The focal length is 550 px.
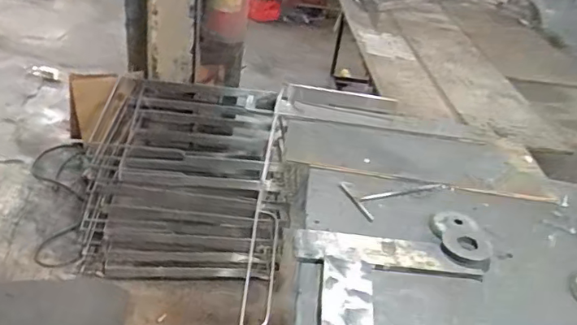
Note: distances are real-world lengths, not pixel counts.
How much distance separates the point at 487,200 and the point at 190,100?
5.199 ft

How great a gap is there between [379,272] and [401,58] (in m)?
1.474

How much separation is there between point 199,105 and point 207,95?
0.054 meters

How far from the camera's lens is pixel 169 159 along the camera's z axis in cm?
180.8

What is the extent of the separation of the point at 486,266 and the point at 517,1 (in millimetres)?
2129

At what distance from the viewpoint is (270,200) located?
1854 millimetres

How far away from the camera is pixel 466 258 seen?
77.5 centimetres

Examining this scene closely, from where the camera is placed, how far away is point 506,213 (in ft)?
2.948

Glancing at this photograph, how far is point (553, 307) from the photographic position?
2.393 ft

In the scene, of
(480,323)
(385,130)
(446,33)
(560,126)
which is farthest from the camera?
(446,33)

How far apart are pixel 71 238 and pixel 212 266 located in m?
0.523

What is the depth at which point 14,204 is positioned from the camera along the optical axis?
85.32 inches

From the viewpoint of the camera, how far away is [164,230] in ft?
6.127

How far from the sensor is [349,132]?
1080 mm

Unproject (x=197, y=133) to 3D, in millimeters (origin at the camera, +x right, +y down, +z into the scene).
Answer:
(-393, -124, 2362)

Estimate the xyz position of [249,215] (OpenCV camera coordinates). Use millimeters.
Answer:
(-128, 176, 1819)

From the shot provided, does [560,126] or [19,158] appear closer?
[560,126]

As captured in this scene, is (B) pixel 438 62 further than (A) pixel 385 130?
Yes

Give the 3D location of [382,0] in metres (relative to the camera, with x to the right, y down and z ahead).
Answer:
(0.418, -0.721, 2.447)

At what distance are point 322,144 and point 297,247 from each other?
351 mm

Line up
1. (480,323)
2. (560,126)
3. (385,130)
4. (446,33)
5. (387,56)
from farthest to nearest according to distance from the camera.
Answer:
(446,33) > (387,56) > (560,126) > (385,130) > (480,323)

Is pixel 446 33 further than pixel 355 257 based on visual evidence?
Yes

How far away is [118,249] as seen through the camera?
1867mm
